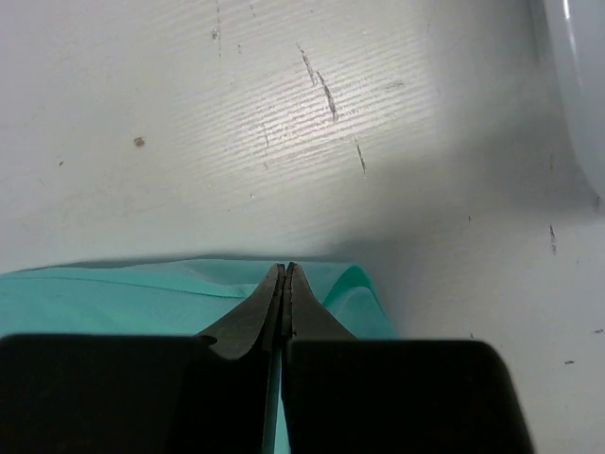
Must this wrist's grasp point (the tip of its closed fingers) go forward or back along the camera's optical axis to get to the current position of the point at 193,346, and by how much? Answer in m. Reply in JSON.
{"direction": "back", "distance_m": 0.114}

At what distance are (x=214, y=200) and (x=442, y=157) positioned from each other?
0.12 metres

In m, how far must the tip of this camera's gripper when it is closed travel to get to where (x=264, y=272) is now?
0.06

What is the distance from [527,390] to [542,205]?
103 millimetres

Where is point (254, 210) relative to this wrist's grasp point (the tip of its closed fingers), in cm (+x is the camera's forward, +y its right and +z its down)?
(5.9, -2.1, -2.9)

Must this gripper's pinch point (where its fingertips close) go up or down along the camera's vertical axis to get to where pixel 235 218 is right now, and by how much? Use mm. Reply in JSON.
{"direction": "up", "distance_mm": 24}

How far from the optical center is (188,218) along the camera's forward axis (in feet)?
0.71

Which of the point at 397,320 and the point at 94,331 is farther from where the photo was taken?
the point at 94,331

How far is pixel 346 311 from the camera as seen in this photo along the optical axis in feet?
0.66

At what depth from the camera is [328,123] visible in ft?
0.63

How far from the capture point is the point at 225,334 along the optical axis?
0.257ft

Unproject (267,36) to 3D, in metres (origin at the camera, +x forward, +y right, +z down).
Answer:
(0.188, -0.018, -0.100)

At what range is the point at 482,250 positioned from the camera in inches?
7.53

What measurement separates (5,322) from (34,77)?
0.17 metres

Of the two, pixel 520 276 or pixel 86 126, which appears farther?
pixel 86 126

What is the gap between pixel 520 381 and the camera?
202 millimetres

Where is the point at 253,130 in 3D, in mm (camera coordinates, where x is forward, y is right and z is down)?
(199, -26, -55)

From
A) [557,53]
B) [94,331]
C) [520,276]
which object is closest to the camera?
[557,53]

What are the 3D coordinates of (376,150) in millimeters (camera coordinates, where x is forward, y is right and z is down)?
(190, 38, -42)

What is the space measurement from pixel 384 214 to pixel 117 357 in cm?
17.5

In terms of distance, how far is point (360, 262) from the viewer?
20.4cm

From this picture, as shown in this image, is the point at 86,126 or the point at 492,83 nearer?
the point at 492,83

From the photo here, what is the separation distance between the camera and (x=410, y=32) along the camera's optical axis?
17.6 centimetres

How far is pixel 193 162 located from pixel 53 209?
0.10 m

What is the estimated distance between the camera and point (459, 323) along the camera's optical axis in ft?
0.66

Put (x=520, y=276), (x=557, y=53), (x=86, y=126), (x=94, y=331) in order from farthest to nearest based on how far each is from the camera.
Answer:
(x=94, y=331)
(x=86, y=126)
(x=520, y=276)
(x=557, y=53)

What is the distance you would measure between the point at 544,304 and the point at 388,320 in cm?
8.1
